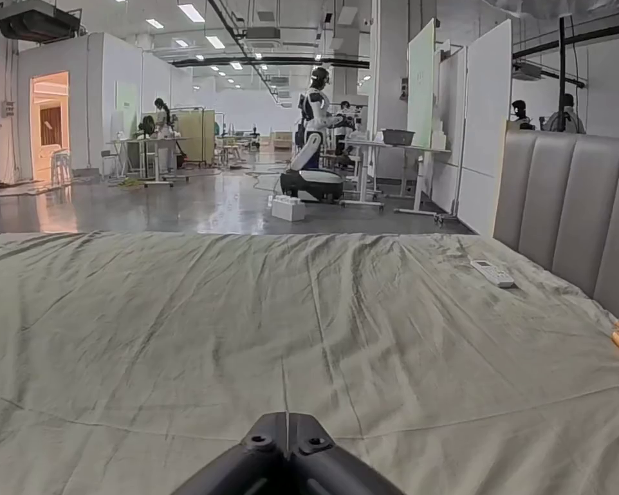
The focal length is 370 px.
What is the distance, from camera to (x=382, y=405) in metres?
0.39

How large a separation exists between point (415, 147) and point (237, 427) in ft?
12.13

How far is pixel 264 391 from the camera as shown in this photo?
0.40m

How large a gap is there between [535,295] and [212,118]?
6.96 meters

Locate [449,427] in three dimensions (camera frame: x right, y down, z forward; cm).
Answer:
(15.5, 19.4, 34.9)

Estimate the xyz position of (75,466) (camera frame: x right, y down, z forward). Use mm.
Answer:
(-219, 206, 255)

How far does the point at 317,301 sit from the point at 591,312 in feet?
1.84

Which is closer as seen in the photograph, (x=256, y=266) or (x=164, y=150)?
(x=256, y=266)

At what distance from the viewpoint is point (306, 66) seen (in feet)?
22.28

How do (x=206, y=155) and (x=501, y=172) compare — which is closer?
(x=501, y=172)

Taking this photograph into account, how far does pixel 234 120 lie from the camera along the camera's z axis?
269.80 inches

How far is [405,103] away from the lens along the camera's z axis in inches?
217.95

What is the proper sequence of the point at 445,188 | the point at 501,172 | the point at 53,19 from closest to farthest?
the point at 501,172 < the point at 445,188 < the point at 53,19

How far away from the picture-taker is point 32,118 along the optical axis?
224.80 inches

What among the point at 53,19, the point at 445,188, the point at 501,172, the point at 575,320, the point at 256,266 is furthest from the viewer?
the point at 53,19

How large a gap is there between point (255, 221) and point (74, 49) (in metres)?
5.91

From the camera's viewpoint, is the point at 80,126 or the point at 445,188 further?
the point at 80,126

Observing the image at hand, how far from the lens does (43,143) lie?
609.6 centimetres

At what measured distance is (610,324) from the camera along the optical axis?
0.55 m

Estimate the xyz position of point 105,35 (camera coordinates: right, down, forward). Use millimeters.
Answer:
(-3885, -4178, 5616)

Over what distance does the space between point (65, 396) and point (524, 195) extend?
1.11 m

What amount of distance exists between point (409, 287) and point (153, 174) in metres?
5.91

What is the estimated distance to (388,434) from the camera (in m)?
0.34
